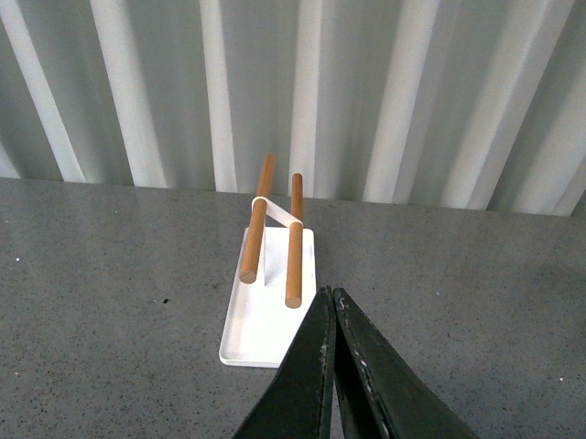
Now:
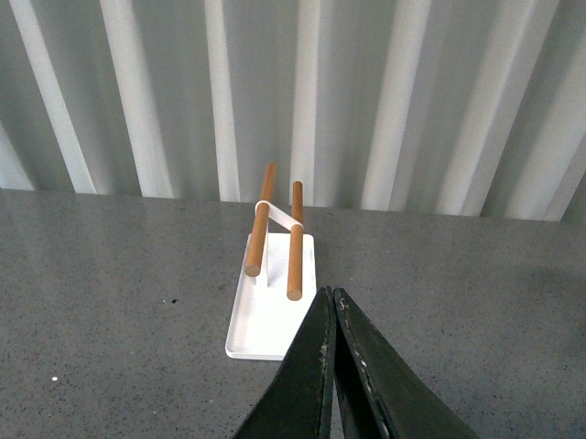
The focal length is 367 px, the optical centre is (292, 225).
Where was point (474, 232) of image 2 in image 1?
[481, 227]
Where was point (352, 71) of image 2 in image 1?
[356, 55]
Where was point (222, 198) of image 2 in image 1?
[218, 189]
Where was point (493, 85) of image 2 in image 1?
[507, 72]
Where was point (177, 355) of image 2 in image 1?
[167, 361]
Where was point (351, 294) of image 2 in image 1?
[351, 295]
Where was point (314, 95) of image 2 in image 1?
[316, 81]
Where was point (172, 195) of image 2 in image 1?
[166, 184]
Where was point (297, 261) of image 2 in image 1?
[296, 264]
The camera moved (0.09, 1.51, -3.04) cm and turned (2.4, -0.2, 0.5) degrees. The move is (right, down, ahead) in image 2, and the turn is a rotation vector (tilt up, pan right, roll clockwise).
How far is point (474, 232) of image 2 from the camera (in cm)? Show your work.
Match in image 1: (481, 227)
Lens distortion: small
With the camera's turn undone = (481, 227) rotated by (-2.4, 0.2, -0.5) degrees = (483, 241)
Shift in x = 483 − 474 = 9 px, too small to triangulate
Depth ≈ 67.5 cm
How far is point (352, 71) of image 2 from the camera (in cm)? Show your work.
Match in image 1: (356, 55)
Lens distortion: small
With the camera's turn undone = (356, 55) rotated by (-2.4, 0.2, -0.5) degrees = (355, 73)
Shift in x = 355 − 352 = 3 px, too small to triangulate
Depth ≈ 60.3 cm
